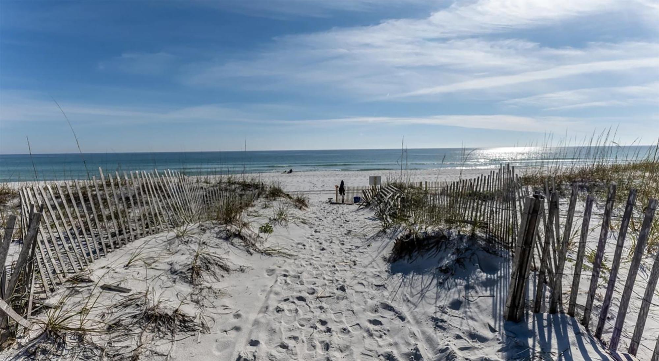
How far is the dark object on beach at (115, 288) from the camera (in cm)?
349.2
